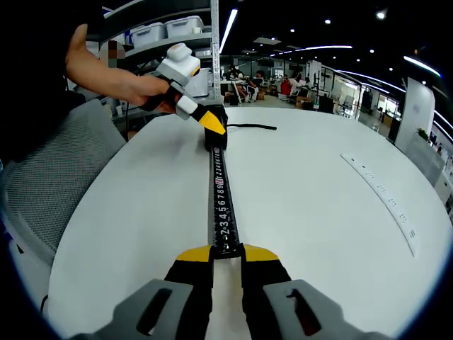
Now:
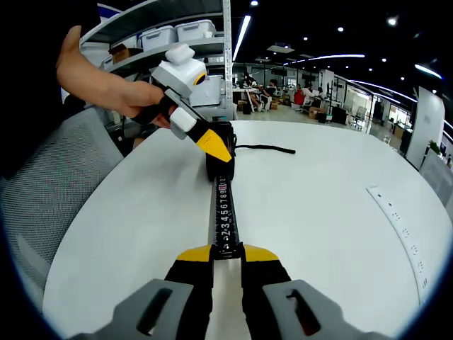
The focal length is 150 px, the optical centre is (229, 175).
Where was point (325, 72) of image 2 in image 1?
[313, 63]
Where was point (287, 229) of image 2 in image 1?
[270, 179]
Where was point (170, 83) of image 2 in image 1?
[173, 77]
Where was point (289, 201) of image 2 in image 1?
[271, 162]
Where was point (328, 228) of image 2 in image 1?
[304, 180]
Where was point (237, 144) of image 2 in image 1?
[228, 123]
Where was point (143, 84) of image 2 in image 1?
[151, 78]
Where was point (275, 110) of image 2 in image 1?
[262, 101]
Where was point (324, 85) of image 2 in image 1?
[311, 75]
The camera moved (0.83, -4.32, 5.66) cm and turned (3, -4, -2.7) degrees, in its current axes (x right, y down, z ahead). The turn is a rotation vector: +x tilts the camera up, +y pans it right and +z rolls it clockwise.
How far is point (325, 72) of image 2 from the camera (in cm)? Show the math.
Same point in image 1: (313, 63)
Lens distortion: too large to triangulate
Depth by eye ≈ 391.8 cm
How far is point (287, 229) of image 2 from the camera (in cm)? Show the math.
Same point in image 1: (270, 179)
Lens distortion: too large to triangulate
Depth by eye ≈ 16.1 cm
